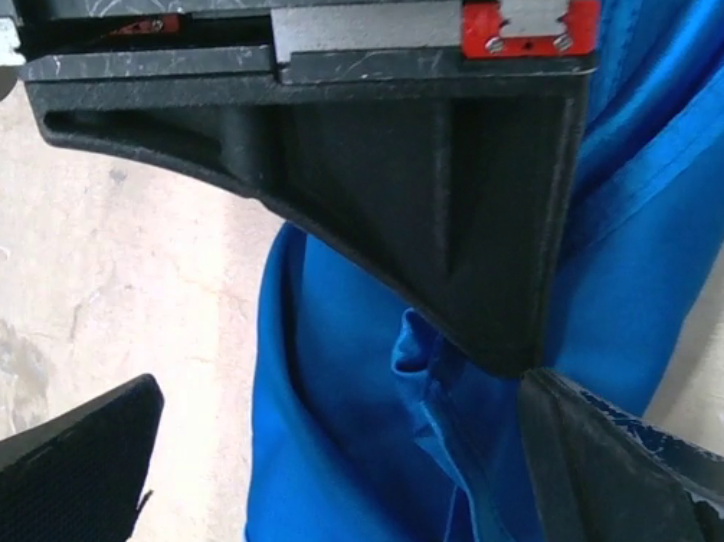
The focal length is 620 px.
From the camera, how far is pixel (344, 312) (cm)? about 18 cm
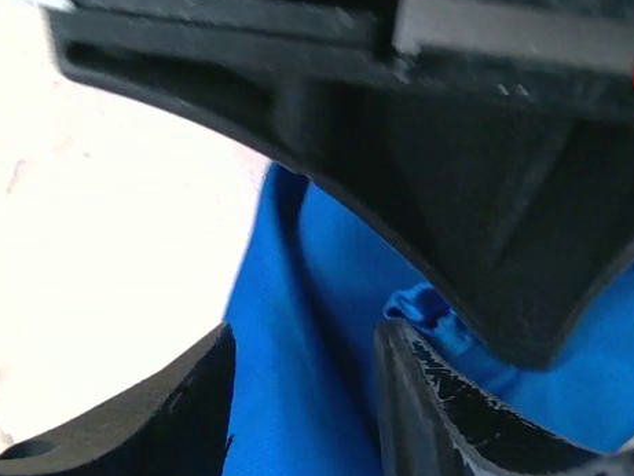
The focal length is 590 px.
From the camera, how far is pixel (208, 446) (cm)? about 11 cm
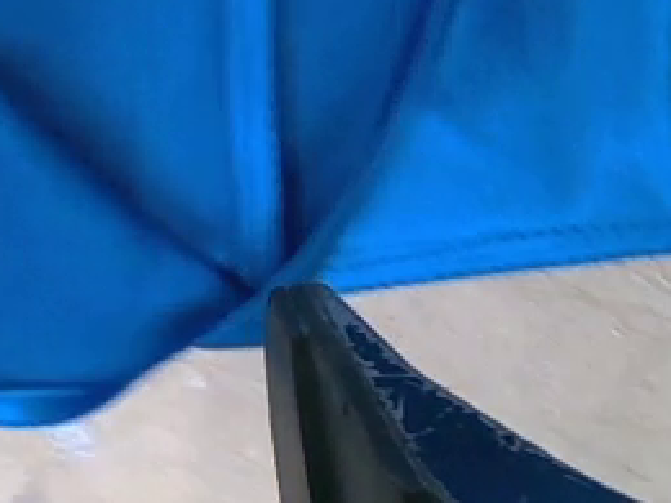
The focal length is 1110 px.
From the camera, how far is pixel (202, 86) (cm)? about 21 cm
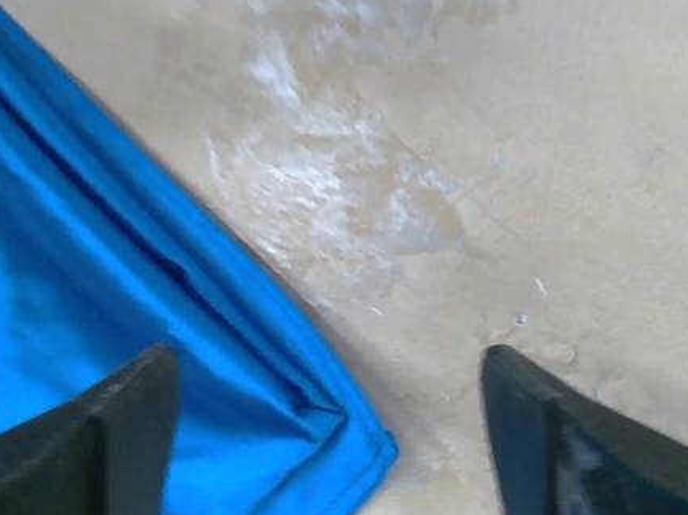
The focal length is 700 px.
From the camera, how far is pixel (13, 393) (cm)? about 25 cm
